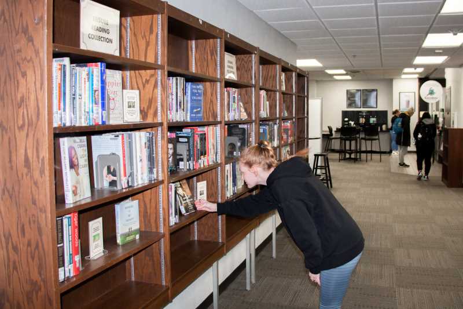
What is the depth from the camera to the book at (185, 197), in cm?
310.4
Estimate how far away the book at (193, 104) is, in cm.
315.6
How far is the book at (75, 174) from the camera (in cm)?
201.7
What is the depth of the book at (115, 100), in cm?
229.1
